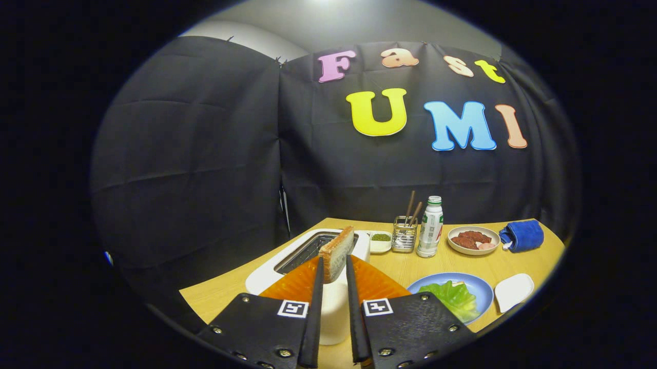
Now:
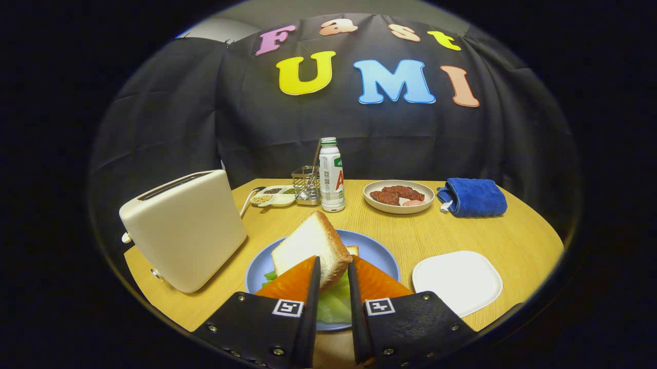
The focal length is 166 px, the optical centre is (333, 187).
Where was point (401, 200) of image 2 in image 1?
[477, 244]
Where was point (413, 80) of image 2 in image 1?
[477, 125]
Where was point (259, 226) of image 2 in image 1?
hidden
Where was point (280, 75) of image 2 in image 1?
[352, 111]
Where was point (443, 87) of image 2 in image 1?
[499, 129]
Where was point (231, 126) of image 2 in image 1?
[299, 160]
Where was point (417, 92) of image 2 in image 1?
[482, 138]
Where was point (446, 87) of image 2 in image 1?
[502, 129]
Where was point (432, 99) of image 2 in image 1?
[493, 145]
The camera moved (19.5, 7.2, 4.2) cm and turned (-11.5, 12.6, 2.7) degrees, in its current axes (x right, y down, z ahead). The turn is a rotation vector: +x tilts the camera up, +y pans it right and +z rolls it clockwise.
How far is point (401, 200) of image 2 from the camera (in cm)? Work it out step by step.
Same point in image 1: (477, 244)
Lens distortion: too large to triangulate
Estimated depth ≈ 44.3 cm
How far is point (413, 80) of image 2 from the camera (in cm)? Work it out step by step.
Same point in image 1: (477, 125)
Lens distortion: too large to triangulate
Estimated depth ≈ 52.9 cm
